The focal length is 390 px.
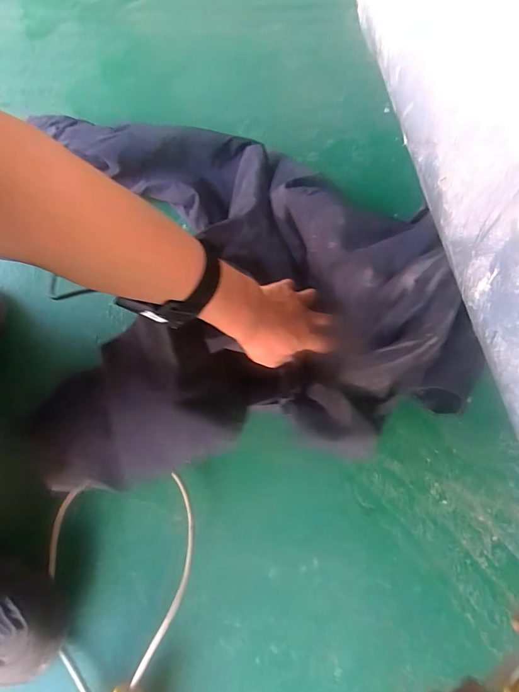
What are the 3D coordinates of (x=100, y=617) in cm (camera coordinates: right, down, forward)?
(-17.7, 30.3, 43.5)

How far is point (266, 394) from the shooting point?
1.556 ft

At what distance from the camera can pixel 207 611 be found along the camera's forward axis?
1.448ft

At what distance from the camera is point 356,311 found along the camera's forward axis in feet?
1.552

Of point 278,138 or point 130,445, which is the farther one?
point 278,138

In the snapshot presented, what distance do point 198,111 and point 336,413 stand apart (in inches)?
22.02

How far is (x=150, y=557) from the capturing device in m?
0.459

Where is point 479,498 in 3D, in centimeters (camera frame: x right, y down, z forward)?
(27.3, 18.9, 48.4)

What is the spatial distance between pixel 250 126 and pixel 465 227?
597 mm

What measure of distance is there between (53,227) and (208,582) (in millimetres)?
411

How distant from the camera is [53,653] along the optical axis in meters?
0.401

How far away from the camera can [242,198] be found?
51.5 centimetres

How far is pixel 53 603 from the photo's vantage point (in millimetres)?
433

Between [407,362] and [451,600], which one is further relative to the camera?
[451,600]

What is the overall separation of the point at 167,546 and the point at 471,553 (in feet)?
1.190

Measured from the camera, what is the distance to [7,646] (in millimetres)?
377

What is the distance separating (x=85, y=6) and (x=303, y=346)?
2.448 ft

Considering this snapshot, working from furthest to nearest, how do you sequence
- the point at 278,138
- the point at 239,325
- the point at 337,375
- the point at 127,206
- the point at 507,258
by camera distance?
1. the point at 278,138
2. the point at 337,375
3. the point at 239,325
4. the point at 127,206
5. the point at 507,258

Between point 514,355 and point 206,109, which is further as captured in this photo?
point 206,109

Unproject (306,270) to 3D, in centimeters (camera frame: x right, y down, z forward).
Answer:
(6.1, -9.8, 50.9)

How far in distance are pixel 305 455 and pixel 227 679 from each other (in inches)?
10.00

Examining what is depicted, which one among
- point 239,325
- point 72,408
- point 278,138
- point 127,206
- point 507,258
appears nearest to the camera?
point 507,258

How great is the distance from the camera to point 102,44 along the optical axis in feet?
2.207
